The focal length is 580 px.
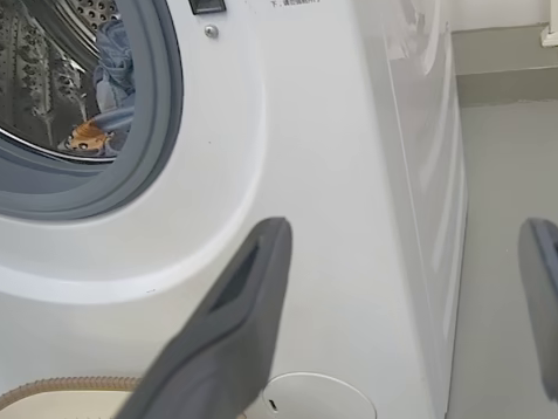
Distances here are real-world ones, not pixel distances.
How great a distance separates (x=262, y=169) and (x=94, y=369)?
310 millimetres

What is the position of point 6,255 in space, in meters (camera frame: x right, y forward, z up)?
(-0.229, 0.545, -0.037)

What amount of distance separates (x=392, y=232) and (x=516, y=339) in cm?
32.3

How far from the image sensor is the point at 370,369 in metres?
0.47

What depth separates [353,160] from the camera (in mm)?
347

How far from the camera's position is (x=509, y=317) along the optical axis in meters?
0.63

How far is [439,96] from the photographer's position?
0.53 m

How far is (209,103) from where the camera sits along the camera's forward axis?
1.246ft

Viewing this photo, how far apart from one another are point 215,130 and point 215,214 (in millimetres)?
73

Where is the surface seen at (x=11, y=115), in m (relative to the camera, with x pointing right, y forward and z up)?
(-0.250, 0.588, 0.091)

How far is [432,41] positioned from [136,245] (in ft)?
1.01

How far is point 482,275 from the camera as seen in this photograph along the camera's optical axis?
2.287 ft

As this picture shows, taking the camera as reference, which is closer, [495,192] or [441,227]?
[441,227]

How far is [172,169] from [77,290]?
0.560 ft

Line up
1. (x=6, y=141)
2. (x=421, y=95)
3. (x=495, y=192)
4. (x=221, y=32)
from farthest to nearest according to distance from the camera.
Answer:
(x=495, y=192), (x=6, y=141), (x=421, y=95), (x=221, y=32)

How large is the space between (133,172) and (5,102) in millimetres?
239

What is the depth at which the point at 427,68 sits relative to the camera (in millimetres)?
477

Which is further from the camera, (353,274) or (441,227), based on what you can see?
(441,227)

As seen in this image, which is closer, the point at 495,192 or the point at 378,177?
the point at 378,177

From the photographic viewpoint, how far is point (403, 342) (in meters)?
0.43

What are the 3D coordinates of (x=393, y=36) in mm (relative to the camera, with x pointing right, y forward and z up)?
(74, 361, 112)

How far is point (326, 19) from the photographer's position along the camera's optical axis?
298 millimetres

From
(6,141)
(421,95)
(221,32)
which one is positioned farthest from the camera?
(6,141)
